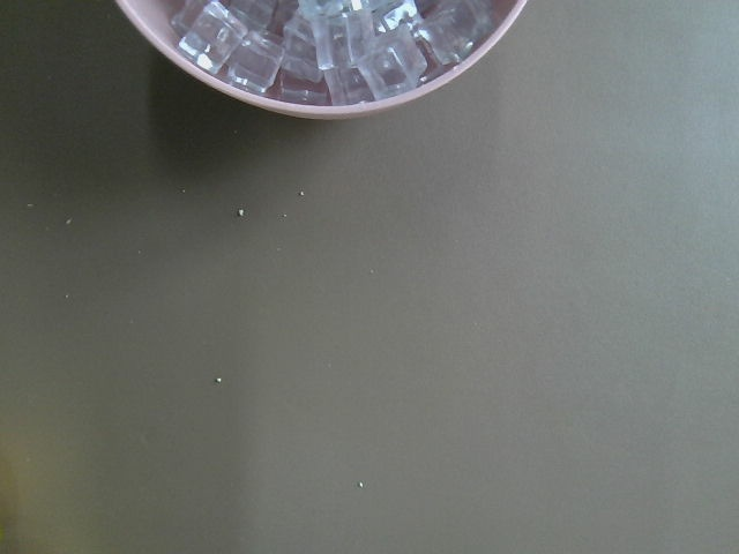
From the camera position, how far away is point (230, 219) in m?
0.315

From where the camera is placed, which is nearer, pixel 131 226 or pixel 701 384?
pixel 131 226

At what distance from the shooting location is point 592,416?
1.086 ft

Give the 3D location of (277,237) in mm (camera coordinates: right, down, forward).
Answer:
(-55, -23, 316)

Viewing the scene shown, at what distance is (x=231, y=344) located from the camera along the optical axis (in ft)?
1.039

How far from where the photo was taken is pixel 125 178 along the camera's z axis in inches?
12.21

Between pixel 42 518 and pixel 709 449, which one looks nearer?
pixel 42 518

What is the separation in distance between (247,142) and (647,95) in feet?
0.801

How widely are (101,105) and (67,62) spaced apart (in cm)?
3.1

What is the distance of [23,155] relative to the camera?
30.6cm

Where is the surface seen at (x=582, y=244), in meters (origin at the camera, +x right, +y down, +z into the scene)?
(0.130, -0.019, 0.327)

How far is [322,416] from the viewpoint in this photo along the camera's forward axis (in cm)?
32.1

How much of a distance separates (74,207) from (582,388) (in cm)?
32.2

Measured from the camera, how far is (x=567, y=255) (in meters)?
0.327

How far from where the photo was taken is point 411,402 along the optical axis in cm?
32.4

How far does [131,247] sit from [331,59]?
16.2cm

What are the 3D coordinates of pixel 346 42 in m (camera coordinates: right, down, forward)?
(-0.011, -0.106, 0.242)

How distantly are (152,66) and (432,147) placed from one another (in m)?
0.169

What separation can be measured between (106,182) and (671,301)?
34.8 centimetres

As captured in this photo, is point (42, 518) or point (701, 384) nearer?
point (42, 518)

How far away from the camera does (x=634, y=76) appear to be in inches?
12.82
